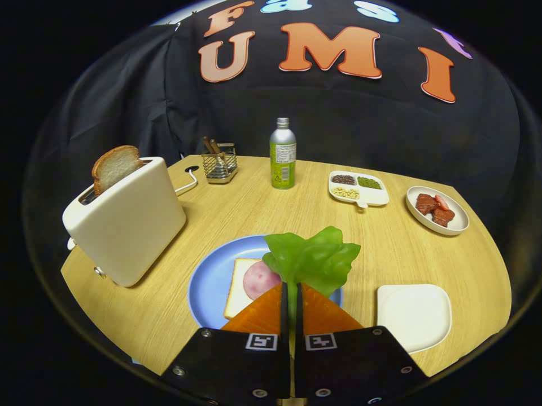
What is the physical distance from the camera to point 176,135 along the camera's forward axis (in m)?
0.91

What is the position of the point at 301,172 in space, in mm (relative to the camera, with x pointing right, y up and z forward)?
(97, 112, 582)

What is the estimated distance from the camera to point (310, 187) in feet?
1.63

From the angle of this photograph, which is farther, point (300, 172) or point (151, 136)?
point (151, 136)

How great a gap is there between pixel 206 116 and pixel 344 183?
31.03 inches

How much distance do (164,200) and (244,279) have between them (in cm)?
20.6

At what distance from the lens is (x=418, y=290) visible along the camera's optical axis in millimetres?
187

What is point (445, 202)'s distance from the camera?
13.49 inches

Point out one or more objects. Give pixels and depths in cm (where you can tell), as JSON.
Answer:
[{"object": "greens", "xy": [314, 259]}, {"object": "toaster", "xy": [126, 225]}, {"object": "blue plate", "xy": [209, 276], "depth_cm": 23.7}, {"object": "can", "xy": [283, 155], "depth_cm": 42.5}, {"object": "empty white tray", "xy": [415, 314], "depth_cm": 15.3}, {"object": "tabletop", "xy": [243, 209], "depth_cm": 41.5}]

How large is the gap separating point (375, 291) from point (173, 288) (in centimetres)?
31.2

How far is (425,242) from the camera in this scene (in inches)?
10.95

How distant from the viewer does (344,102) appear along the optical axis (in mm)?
534

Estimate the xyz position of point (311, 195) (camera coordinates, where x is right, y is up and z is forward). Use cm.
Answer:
(10.3, 2.3, 45.9)

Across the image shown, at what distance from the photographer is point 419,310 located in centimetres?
15.6

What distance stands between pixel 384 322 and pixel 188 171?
29.11 inches

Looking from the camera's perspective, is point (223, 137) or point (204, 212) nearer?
point (204, 212)

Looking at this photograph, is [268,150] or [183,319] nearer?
[183,319]

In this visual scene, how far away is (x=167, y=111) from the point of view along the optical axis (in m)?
0.79
